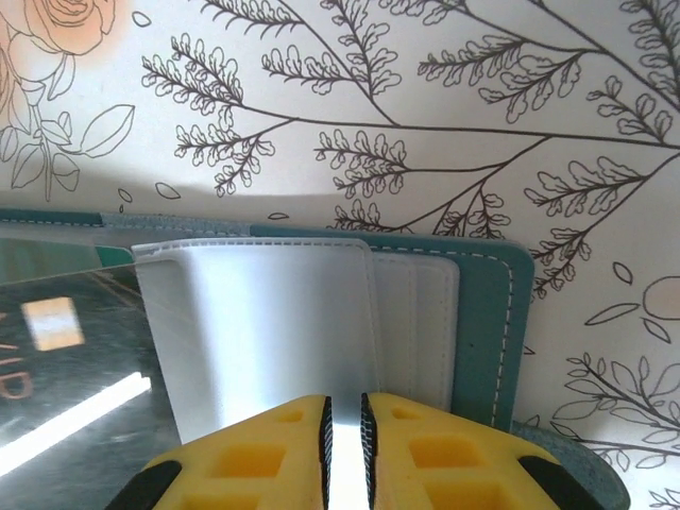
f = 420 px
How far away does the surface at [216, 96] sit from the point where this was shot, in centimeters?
It's about 8.8 cm away.
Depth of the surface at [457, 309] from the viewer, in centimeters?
Close to 7.9 cm.
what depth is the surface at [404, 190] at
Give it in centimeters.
I'd say 8.2 cm.
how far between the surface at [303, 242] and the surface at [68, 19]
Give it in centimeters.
Around 7.5 cm.
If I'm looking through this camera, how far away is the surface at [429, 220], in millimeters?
Roughly 83 mm from the viewpoint.
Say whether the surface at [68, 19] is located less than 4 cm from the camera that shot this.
no
